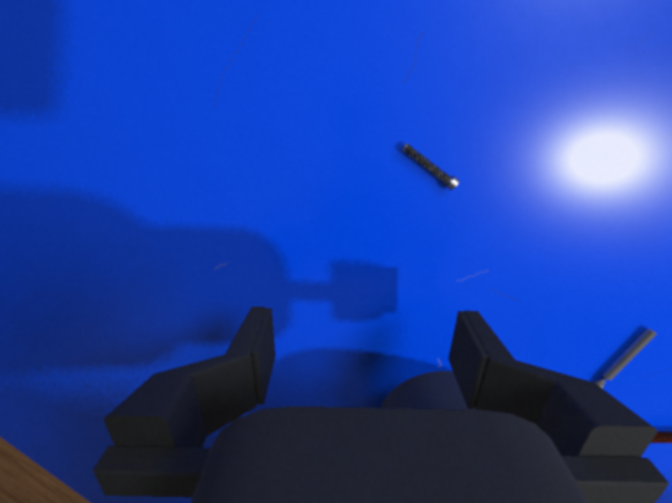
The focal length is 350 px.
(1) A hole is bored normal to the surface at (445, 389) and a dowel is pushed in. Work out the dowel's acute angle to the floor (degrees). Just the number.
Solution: 12
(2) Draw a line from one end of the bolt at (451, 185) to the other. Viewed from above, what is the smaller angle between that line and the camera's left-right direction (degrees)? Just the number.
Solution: 35
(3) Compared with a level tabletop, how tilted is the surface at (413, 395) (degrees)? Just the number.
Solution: 78
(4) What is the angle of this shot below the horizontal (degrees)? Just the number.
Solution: 69
